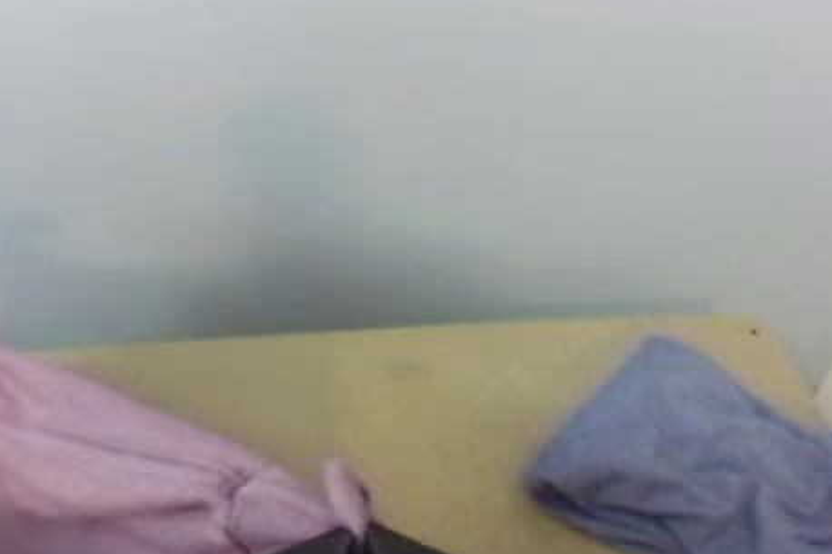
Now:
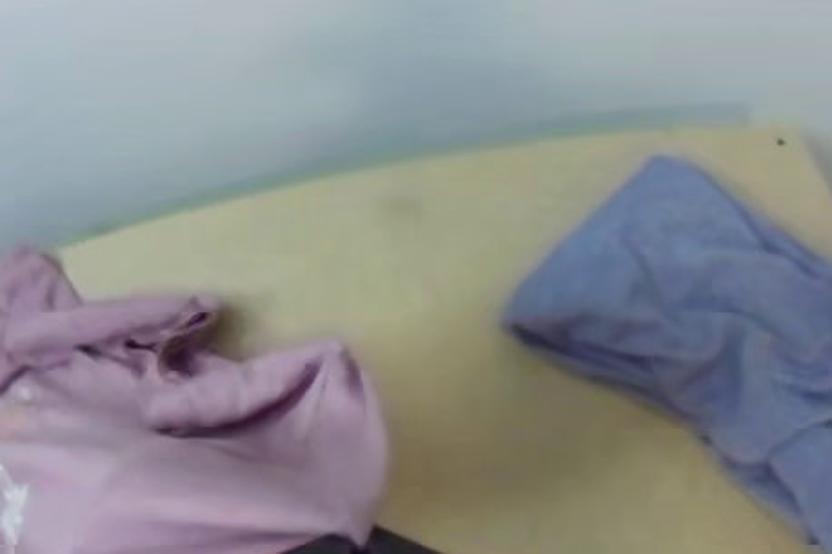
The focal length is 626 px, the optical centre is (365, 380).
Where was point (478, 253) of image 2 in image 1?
[485, 419]
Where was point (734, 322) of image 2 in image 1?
[746, 479]
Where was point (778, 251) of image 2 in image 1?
[771, 419]
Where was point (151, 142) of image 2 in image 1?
[146, 260]
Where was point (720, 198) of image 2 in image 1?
[718, 374]
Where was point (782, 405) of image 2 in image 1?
[795, 552]
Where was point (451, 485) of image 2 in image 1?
out of view
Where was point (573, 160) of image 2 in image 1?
[570, 339]
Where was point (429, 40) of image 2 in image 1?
[447, 207]
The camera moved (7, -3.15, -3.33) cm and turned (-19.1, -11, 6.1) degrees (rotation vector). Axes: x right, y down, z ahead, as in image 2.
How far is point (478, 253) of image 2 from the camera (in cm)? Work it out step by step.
In image 1: (485, 419)
Lens distortion: small
With the camera's turn undone = (485, 419) rotated by (19.1, 11, -6.1) degrees = (617, 180)
Disparity in x = 617 − 478 = 139 px
Pixels from centre = 617 − 365 = 252 px
Depth = (focal length × move right − pixels from centre × move ahead) / disparity = (626 × 7 − 252 × (-3.33)) / 139 = (4382 − (-839.16)) / 139 = 5221.16 / 139 = 37.6 cm
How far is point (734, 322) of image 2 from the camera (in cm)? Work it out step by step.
In image 1: (746, 479)
Lens distortion: too large to triangulate
Depth by eye ≈ 27.5 cm
